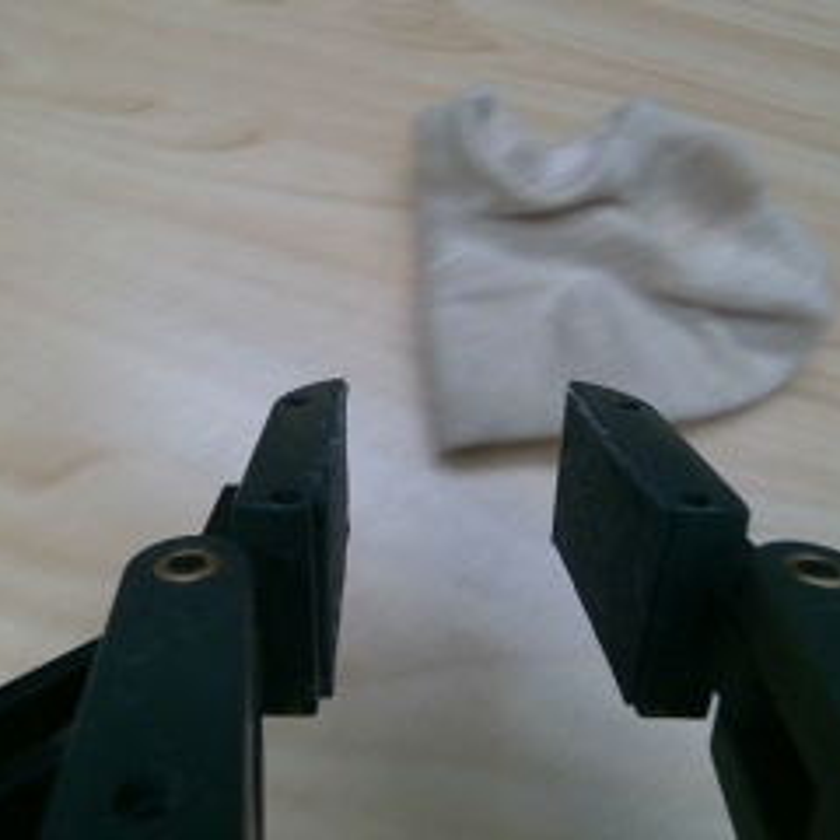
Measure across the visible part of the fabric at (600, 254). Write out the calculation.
Actual size ~ 8.1 cm
Edges: (424, 275), (799, 231)
Size in pixels = sqrt((799 - 424)**2 + (275 - 231)**2) = 378 px
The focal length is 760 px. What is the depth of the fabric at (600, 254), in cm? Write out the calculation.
Distance = focal length * actual size / size in pixels = 760 * 8.1 / 378 = 16.3 cm
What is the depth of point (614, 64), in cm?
21.9
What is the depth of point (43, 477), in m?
0.154
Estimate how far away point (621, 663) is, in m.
0.083
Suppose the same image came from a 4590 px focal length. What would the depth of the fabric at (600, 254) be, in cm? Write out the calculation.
Distance = focal length * actual size / size in pixels = 4590 * 8.1 / 378 = 98.4 cm
